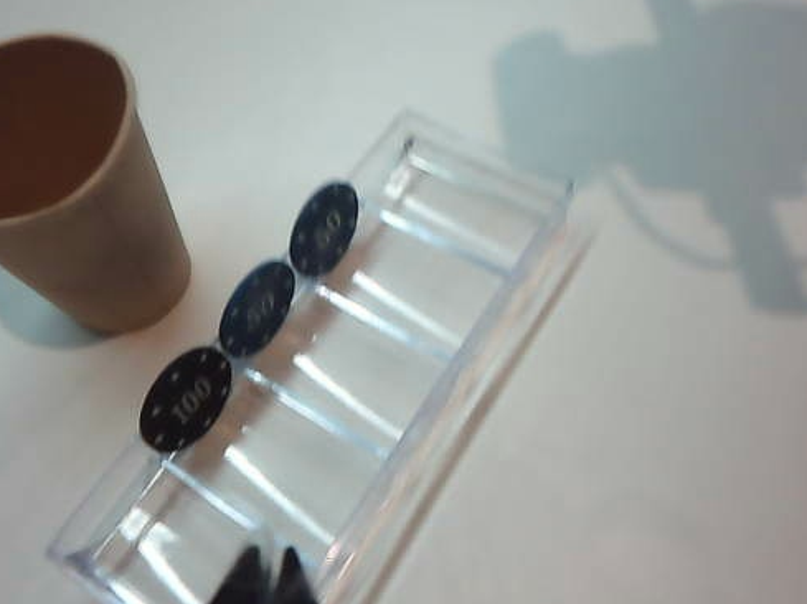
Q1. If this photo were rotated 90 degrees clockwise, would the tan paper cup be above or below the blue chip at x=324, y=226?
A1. Above.

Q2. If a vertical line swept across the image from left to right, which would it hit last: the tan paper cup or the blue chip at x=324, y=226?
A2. The blue chip.

